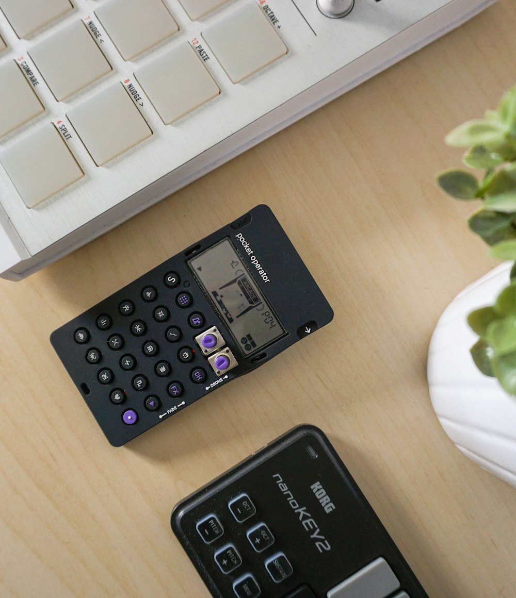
Along the viewing direction, how far away is the lcd screen?
=> 35.8 cm
Estimate how far from the lens the black plastic casing at (277, 294) is.
=> 35.7 cm
Could you estimate how far the white key pad at (109, 123) is from the camera?
=> 34.0 cm
Estimate the distance that separates the lcd screen at (236, 297) and the black plastic casing at (277, 294).
=> 1.8 cm
Please determine how far apart the white key pad at (109, 123) and the point at (48, 53) are.
=> 3.9 cm
